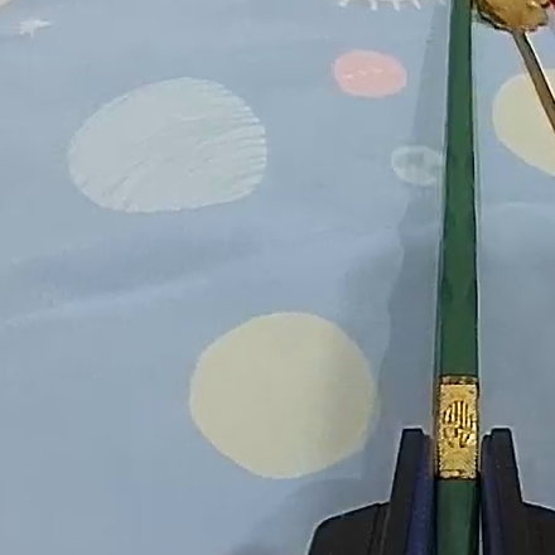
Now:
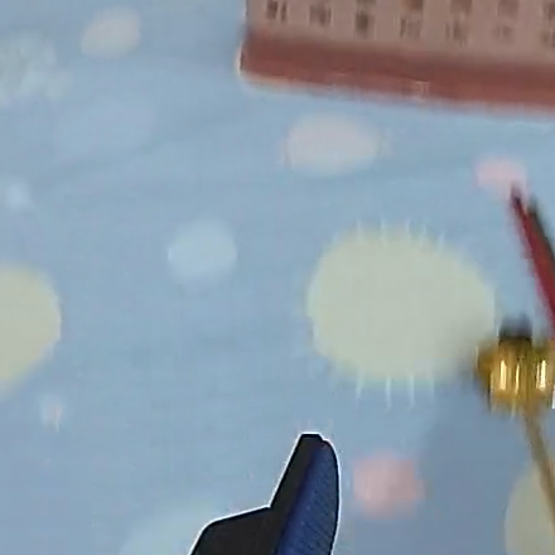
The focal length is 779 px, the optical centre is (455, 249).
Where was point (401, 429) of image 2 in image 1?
[385, 32]
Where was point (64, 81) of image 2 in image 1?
out of view
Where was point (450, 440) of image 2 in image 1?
[435, 42]
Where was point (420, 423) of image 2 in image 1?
[405, 28]
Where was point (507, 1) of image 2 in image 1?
out of view
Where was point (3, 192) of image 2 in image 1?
out of view
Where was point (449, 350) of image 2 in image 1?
out of view
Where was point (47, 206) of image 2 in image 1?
out of view
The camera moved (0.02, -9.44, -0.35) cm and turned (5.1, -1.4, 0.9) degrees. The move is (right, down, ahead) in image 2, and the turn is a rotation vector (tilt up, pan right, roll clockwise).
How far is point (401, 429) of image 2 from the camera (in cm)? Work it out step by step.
Same point in image 1: (385, 32)
Lens distortion: too large to triangulate
Depth ≈ 22.1 cm
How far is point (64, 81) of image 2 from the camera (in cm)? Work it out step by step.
Same point in image 1: out of view, so can't triangulate
Depth ≈ 31.3 cm
